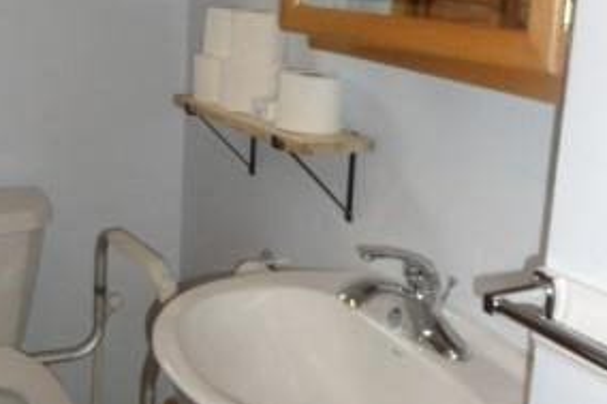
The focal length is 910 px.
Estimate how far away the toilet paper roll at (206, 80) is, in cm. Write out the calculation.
Edge pixels: (208, 53), (207, 102)
True span ≈ 10.0 cm
Span in pixels = √((208 − 207)² + (102 − 53)²) = 49 px
Depth = focal length × true span ÷ span in pixels = 910 × 10.0 ÷ 49 = 185.7 cm
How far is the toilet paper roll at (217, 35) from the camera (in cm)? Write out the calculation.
Edge pixels: (219, 7), (215, 57)
True span ≈ 10.2 cm
Span in pixels = √((219 − 215)² + (57 − 7)²) = 50 px
Depth = focal length × true span ÷ span in pixels = 910 × 10.2 ÷ 50 = 185.6 cm
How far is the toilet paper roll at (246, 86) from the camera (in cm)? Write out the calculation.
Edge pixels: (248, 60), (248, 114)
True span ≈ 10.5 cm
Span in pixels = 114 − 60 = 54 px
Depth = focal length × true span ÷ span in pixels = 910 × 10.5 ÷ 54 = 176.9 cm
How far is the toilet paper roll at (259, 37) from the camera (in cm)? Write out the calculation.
Edge pixels: (256, 10), (256, 60)
True span ≈ 9.5 cm
Span in pixels = 60 − 10 = 50 px
Depth = focal length × true span ÷ span in pixels = 910 × 9.5 ÷ 50 = 172.9 cm
